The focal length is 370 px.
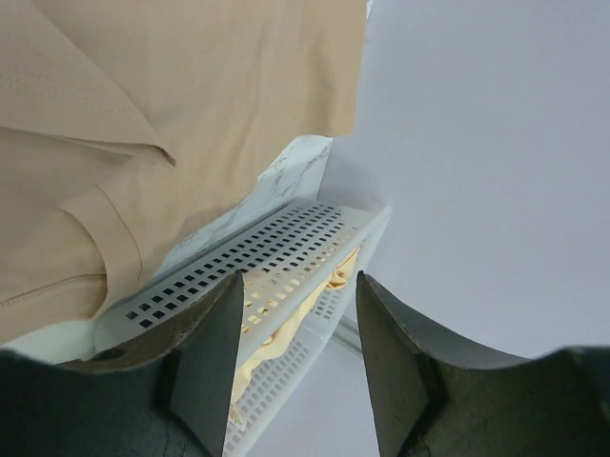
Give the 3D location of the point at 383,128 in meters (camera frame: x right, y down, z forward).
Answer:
(0.091, -0.115, 0.423)

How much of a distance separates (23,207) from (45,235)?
0.022 m

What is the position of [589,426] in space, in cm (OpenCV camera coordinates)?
(2.5, 1.7, 3.3)

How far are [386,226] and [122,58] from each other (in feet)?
1.169

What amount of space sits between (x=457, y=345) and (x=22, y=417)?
7.2 centimetres

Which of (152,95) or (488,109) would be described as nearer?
(152,95)

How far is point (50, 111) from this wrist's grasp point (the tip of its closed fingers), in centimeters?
13.4

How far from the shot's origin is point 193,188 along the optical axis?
0.277 metres

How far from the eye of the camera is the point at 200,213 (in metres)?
0.300

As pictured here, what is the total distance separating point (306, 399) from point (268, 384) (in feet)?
0.190

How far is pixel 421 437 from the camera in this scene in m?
0.069

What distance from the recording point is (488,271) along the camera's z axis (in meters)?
0.417

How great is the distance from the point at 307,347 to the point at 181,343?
1.563 ft

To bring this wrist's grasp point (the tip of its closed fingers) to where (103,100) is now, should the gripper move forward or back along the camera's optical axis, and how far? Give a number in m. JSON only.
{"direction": "forward", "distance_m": 0.034}

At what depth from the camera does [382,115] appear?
418mm

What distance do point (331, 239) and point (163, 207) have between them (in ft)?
0.521

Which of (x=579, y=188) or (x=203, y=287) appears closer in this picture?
(x=203, y=287)

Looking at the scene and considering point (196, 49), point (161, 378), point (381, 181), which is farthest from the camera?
point (381, 181)

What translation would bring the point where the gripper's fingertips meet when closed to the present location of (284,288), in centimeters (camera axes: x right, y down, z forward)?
(-1.2, 2.4, 13.6)

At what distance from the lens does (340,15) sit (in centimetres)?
32.6

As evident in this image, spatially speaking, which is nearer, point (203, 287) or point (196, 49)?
point (196, 49)

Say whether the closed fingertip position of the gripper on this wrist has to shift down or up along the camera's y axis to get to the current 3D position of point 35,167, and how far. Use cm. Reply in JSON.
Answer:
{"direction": "up", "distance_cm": 5.0}

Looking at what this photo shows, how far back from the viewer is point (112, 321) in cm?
24.5

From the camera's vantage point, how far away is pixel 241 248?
1.093ft

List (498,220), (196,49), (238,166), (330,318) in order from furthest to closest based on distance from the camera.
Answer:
(330,318), (498,220), (238,166), (196,49)

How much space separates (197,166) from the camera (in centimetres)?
26.8

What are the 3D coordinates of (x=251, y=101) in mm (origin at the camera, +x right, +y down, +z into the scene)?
(-40, -98, 284)
